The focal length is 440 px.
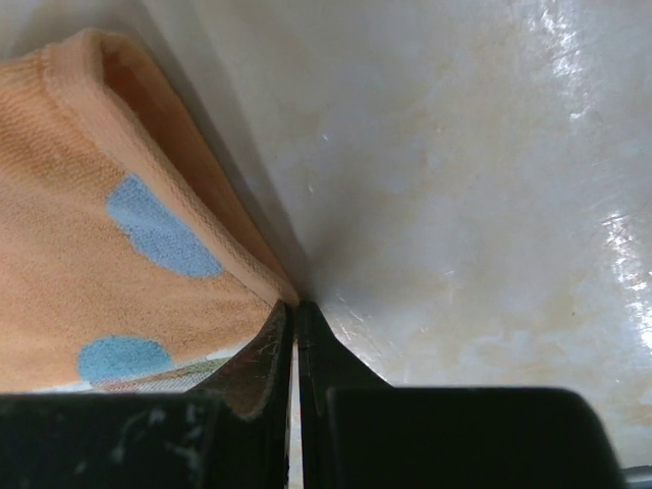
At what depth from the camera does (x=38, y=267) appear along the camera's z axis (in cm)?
14.6

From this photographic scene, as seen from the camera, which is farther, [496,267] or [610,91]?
[496,267]

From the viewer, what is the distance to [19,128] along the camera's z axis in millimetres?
107

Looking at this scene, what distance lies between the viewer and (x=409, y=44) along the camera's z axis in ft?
0.327

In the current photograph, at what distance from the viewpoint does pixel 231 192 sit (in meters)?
0.125

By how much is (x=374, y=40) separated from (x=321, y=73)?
14 millimetres

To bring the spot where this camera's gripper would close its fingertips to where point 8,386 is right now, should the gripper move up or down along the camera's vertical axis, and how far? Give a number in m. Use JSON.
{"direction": "down", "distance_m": 0.043}

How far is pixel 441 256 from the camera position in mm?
132

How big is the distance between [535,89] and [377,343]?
3.75 inches

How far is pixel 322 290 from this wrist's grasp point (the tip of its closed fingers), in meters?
0.010

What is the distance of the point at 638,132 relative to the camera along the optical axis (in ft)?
0.344

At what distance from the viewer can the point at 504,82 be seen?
10.2cm

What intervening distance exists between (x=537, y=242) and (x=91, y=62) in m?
0.122

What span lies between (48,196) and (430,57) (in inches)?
4.29

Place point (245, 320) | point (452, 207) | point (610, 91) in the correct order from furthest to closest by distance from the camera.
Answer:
point (245, 320)
point (452, 207)
point (610, 91)

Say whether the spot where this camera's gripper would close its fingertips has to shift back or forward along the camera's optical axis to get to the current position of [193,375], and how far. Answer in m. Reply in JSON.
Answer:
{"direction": "forward", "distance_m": 0.024}

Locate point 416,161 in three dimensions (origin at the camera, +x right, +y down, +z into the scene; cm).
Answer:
(2.3, -2.2, 11.6)

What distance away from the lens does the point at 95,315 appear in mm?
159

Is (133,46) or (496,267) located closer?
(133,46)

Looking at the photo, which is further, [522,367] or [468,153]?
[522,367]

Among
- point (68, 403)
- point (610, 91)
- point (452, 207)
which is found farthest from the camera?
point (452, 207)

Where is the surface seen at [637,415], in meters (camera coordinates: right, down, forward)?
(0.114, 0.063, 0.163)

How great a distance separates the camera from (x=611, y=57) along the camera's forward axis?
9.6 cm

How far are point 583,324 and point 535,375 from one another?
2.7cm

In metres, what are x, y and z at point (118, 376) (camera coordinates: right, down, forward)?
(-0.085, 0.054, 0.177)

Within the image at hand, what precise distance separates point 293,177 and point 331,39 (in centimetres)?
3.7

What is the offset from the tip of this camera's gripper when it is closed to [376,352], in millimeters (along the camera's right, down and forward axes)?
(27, 18, 12)
